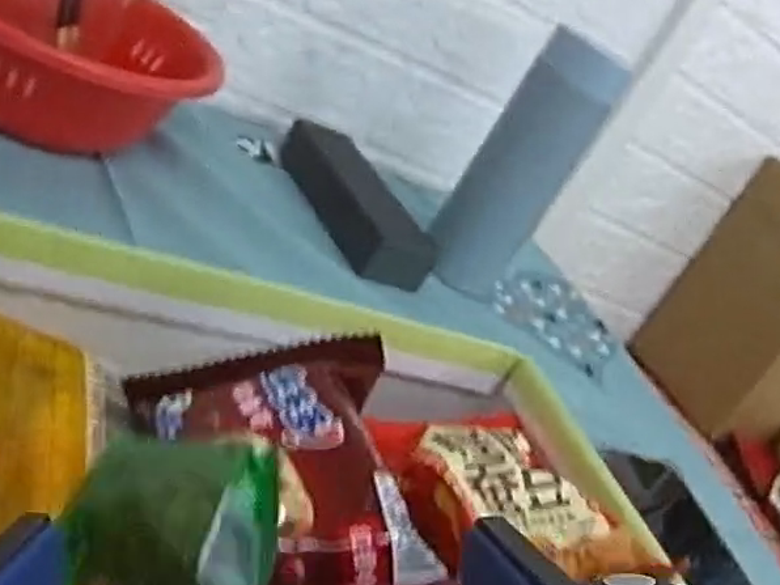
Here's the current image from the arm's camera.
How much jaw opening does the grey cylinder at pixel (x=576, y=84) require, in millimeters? 60 mm
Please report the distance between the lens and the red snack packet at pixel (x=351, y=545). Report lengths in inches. 8.9 in
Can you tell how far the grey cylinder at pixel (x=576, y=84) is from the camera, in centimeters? 57.8 cm
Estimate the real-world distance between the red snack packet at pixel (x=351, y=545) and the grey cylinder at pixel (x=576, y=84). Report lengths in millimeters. 436 mm
